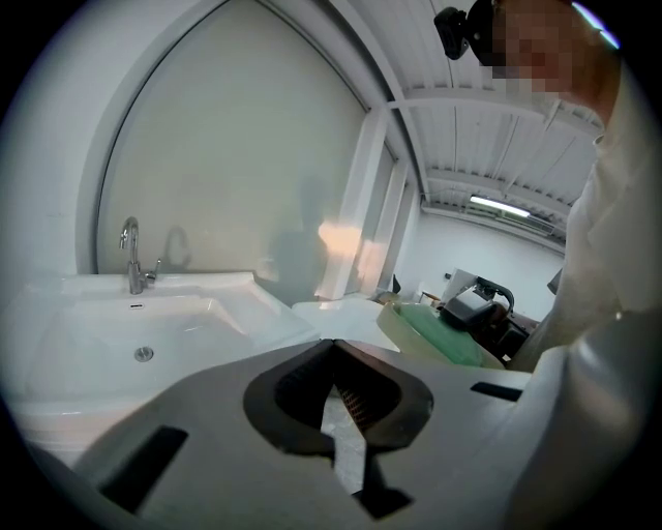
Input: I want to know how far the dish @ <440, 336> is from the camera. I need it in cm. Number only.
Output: 10.2
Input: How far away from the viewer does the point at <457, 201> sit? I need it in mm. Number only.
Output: 2837
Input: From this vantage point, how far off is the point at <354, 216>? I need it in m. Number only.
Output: 1.350
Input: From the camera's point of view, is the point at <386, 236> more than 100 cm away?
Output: yes
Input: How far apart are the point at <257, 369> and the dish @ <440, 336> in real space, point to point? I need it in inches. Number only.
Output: 5.0
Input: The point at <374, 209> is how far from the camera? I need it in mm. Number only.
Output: 1944
